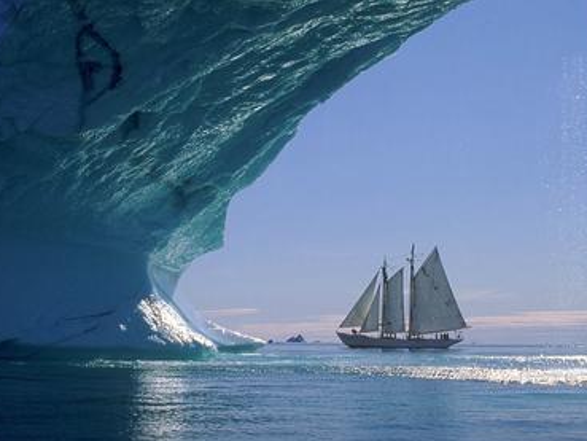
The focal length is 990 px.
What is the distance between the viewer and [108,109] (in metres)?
17.9

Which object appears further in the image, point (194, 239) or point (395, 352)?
point (395, 352)

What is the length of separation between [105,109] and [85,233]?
14.8ft

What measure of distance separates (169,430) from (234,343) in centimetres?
2247

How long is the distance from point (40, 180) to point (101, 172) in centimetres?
143

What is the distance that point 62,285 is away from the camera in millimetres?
21052

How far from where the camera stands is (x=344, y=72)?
785 inches

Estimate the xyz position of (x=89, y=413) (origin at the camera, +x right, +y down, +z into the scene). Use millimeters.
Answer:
(-1726, 1637, 8646)

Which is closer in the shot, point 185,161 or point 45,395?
point 45,395

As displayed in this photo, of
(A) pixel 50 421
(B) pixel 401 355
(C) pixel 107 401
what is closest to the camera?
(A) pixel 50 421

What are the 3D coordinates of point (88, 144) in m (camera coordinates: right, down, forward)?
(-3.82, -1.43, 18.79)

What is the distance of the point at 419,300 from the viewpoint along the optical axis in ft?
189

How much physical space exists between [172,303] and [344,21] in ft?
33.1

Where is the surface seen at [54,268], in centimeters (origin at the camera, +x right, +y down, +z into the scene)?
(-494, 98, 2107)

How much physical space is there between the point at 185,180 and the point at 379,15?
6.52 m

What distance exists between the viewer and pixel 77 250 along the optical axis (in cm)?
2166

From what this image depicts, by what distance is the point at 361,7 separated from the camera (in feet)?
57.3

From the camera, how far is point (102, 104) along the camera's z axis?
1779 centimetres

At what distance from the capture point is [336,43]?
18741mm

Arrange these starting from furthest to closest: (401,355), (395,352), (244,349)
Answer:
(395,352)
(401,355)
(244,349)

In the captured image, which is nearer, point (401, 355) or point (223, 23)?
point (223, 23)

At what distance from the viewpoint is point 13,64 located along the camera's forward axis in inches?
663

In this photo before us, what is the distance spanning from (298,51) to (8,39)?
5.25 meters
